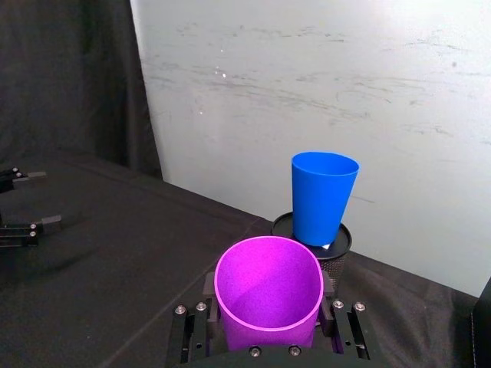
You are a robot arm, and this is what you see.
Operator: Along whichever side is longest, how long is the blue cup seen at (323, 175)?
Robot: I make the blue cup seen at (323, 175) about 9.7 cm.
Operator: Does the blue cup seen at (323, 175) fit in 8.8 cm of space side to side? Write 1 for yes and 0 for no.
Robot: 1
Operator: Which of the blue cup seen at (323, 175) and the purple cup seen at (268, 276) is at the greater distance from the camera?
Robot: The blue cup is further.
